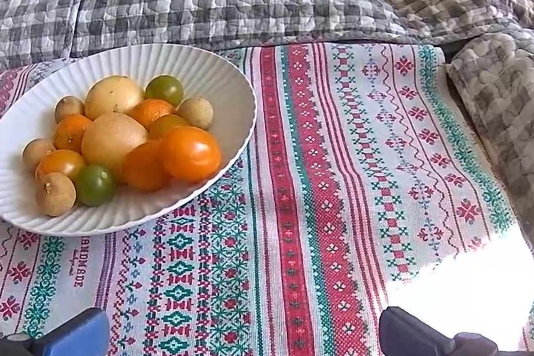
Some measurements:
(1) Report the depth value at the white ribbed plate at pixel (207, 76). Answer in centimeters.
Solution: It's about 33 centimeters away.
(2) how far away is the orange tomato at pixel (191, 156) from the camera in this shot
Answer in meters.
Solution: The camera is 0.24 meters from the orange tomato at pixel (191, 156).
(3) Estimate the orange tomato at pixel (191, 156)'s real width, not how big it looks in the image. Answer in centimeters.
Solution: Approximately 4 centimeters.
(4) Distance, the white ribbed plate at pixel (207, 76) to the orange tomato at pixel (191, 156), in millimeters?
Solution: Approximately 123 millimeters.
